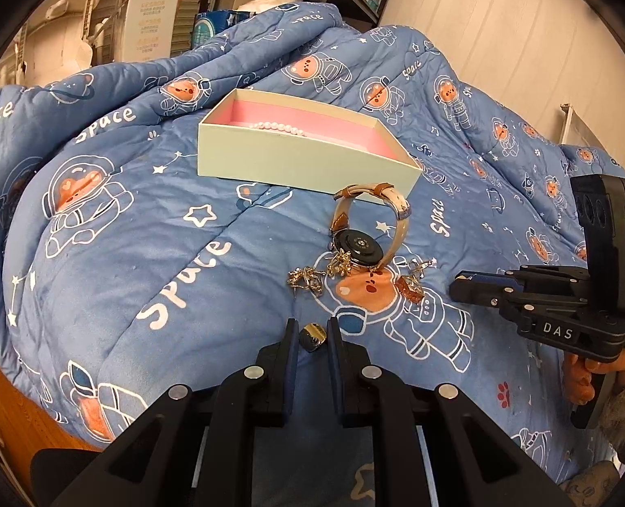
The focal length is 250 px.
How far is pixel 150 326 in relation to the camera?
98 millimetres

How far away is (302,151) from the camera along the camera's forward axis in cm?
18.8

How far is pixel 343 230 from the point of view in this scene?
19.0 cm

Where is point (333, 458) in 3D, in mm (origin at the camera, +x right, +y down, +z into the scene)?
(9, 88, 80)

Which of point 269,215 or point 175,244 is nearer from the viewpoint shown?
point 175,244

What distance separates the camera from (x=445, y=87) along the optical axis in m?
0.40

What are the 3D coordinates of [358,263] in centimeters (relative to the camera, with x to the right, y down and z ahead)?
(3.1, 0.7, 16.9)

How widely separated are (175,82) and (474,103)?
0.64 metres

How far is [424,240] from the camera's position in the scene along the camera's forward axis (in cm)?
21.6

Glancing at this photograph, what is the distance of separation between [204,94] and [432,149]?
1.375 ft

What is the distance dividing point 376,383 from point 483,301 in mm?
123

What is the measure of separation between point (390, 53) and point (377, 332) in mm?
481

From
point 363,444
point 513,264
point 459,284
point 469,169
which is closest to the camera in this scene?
point 363,444

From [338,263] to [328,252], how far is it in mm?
14

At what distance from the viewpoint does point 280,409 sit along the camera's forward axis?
0.06 m

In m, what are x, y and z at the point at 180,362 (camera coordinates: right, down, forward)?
(-0.059, 0.048, 0.093)

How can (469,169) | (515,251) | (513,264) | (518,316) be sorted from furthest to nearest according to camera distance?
(469,169)
(515,251)
(513,264)
(518,316)

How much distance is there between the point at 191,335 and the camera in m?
0.10

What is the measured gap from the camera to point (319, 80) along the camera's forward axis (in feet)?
1.10

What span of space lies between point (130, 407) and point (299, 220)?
0.534 ft

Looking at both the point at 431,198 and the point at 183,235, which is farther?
the point at 431,198

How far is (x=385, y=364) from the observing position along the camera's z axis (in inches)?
4.74

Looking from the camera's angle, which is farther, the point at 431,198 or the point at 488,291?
the point at 431,198
